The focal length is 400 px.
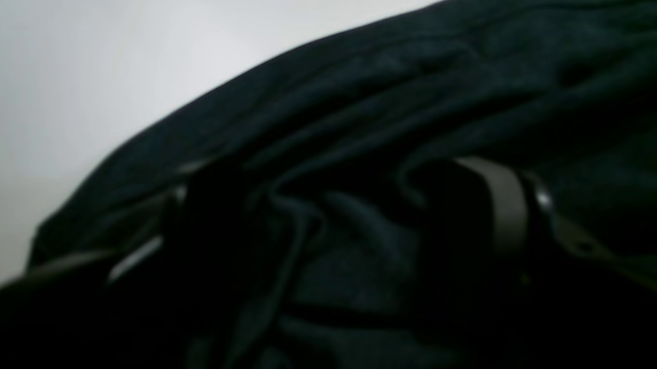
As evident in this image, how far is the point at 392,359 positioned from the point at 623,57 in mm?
125

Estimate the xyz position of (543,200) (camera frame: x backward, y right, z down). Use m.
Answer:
(-0.076, 0.043, 0.003)

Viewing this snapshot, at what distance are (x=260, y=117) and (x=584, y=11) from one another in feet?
0.398

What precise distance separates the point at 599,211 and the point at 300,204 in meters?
0.091

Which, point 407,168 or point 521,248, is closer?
point 521,248

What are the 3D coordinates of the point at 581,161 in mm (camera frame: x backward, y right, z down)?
(-124, 82, -7)

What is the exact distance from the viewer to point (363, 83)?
0.420 feet

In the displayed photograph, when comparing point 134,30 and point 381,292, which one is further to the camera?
point 134,30

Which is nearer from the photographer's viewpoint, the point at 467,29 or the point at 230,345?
the point at 230,345

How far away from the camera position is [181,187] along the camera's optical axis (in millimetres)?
85

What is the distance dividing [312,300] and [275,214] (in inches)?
1.05

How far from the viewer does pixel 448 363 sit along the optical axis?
100mm

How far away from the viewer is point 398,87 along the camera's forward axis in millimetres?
129

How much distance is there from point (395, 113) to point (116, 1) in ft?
0.361

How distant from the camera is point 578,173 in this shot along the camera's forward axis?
0.122 m

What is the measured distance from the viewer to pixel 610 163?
0.123 m

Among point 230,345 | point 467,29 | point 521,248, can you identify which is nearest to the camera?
point 521,248

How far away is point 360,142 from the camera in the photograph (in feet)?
0.395

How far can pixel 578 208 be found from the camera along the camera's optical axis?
11.8 cm

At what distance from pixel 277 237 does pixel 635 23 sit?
0.483 ft

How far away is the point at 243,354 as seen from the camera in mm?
103

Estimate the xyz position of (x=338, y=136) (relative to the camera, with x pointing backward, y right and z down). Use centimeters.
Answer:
(-12.3, 0.3, -1.4)

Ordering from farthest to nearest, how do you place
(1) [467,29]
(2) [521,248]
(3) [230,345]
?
(1) [467,29] > (3) [230,345] > (2) [521,248]
